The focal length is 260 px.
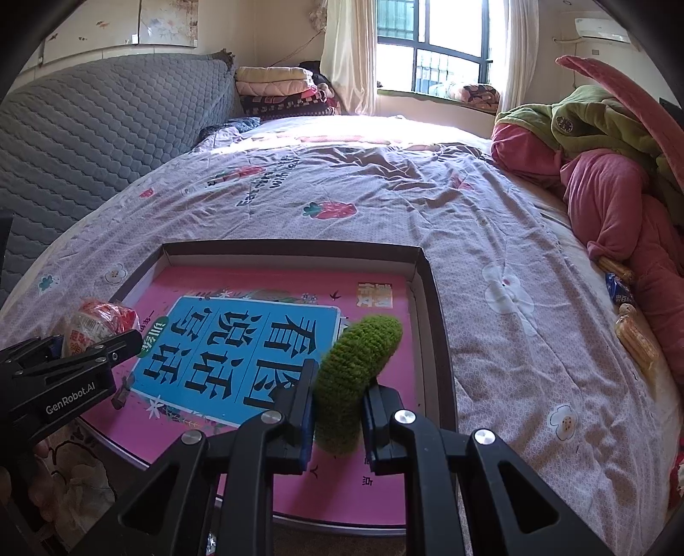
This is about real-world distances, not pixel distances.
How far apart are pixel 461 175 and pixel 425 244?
0.30 m

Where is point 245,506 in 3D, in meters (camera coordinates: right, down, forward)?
(-0.021, 0.046, 0.042)

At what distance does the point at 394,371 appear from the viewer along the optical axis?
173 millimetres

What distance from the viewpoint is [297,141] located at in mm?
681

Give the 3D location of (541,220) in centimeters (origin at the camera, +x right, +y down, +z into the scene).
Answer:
(37.7, -14.7, 36.7)

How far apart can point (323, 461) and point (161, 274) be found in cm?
27.6

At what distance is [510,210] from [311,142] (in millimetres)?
557

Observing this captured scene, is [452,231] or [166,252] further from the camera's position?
[452,231]

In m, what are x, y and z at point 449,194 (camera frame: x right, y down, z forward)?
(0.189, -0.179, 0.397)

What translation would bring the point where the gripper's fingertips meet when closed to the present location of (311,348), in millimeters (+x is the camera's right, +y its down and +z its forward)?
(-22, 0, 62)

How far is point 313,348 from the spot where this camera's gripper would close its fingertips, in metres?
0.07

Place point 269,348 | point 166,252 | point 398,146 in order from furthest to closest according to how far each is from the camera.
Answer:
point 398,146, point 166,252, point 269,348

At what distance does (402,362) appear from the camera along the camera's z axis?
17.7 centimetres

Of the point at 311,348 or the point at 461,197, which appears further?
the point at 461,197

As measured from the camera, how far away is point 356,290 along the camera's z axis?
23.6cm

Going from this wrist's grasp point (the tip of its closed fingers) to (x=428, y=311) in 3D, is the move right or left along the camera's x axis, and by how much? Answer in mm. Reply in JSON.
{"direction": "right", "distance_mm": 68}

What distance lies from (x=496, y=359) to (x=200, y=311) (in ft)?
0.85

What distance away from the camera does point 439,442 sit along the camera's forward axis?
0.211 ft

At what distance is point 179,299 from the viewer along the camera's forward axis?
23.5 cm

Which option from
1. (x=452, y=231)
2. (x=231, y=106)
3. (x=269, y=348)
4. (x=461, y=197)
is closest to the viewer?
(x=269, y=348)

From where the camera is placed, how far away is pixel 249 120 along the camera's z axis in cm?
115.2

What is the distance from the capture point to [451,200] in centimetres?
38.8

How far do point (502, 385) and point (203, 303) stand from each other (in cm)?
26.9

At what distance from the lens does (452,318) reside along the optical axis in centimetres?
21.4

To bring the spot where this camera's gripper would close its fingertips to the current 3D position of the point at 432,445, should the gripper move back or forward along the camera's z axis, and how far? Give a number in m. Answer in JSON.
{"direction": "back", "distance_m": 0.065}

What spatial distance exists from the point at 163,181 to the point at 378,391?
27.31 inches

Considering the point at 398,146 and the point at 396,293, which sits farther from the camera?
the point at 398,146
